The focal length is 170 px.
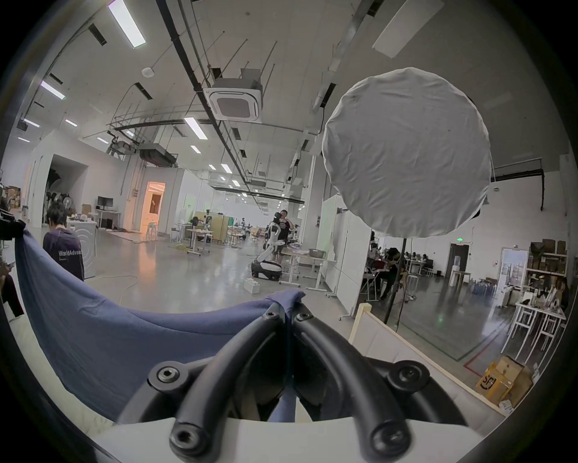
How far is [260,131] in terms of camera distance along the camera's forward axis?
19.129 feet

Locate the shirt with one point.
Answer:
[109, 332]

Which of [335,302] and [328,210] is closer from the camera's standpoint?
[335,302]

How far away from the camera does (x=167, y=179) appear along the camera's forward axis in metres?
5.582

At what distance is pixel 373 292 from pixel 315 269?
210.3cm

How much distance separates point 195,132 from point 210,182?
3.620m

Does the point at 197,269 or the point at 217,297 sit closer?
the point at 217,297

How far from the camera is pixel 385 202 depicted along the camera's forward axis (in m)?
0.754

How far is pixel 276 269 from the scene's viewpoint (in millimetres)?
3786

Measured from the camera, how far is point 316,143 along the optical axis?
13.098 ft

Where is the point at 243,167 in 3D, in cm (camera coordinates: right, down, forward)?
(-215.3, -298.1, 746.4)

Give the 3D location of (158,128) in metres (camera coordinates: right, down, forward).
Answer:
(-5.210, -4.071, 4.631)

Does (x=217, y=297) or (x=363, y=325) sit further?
(x=217, y=297)

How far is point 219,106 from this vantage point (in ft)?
8.143

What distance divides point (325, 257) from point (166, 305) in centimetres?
309.7

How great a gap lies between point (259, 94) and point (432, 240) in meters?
8.151

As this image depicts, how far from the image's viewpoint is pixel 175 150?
220.14 inches

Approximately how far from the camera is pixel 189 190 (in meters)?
6.256
